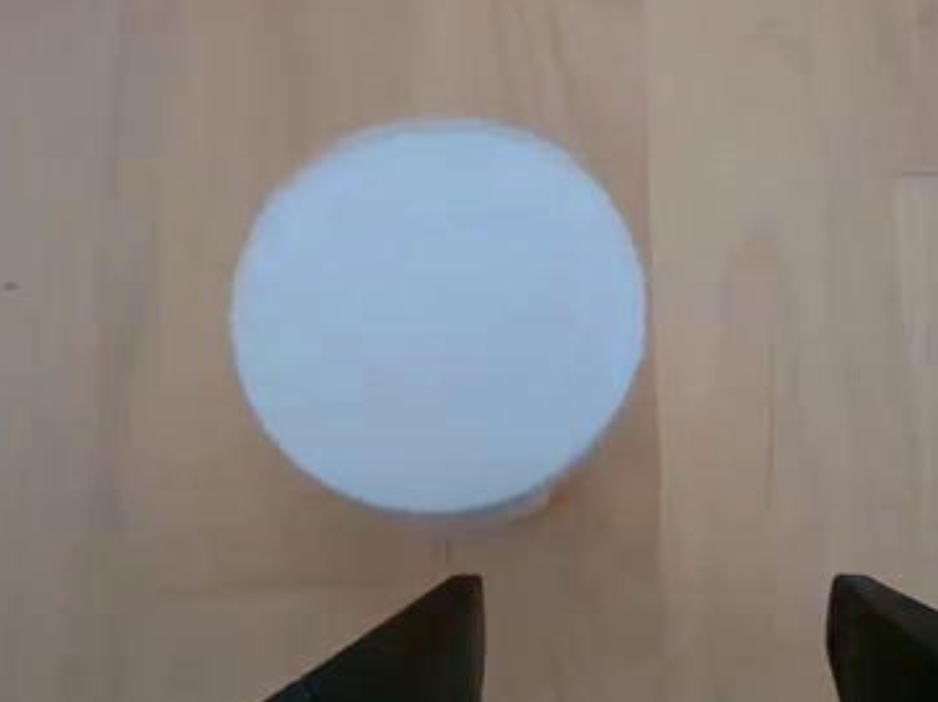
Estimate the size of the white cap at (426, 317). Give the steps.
Physical span ~ 4.5 cm
Endpoints: (231, 317), (643, 317)
Apparent span = 643 - 231 = 412 px
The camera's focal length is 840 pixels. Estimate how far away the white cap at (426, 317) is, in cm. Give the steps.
Distance = focal length * physical span / apparent span = 840 * 4.5 / 412 = 9.2 cm
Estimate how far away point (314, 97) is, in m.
0.16
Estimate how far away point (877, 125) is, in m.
0.16
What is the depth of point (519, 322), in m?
0.09
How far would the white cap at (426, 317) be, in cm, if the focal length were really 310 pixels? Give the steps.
Distance = focal length * physical span / apparent span = 310 * 4.5 / 412 = 3.4 cm
